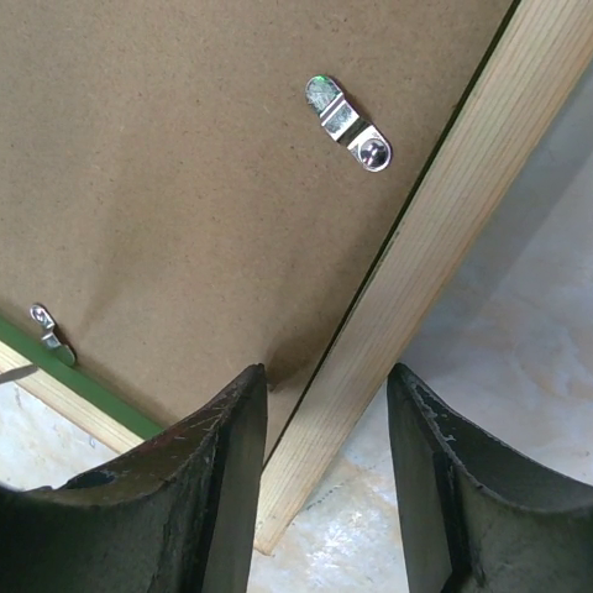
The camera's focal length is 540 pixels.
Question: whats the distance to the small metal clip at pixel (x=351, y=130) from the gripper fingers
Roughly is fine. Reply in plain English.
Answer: From the fingertips, the distance to the small metal clip at pixel (x=351, y=130) comes to 7 centimeters.

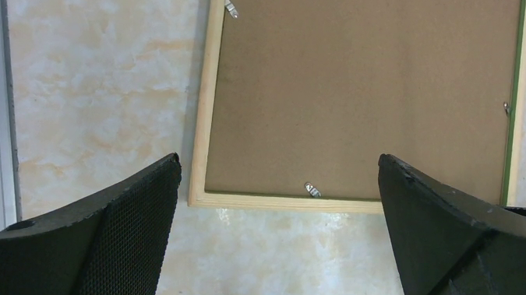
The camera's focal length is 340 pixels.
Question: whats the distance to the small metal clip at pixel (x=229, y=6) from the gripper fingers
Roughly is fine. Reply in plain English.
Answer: From the fingertips, the distance to the small metal clip at pixel (x=229, y=6) comes to 27 centimeters.

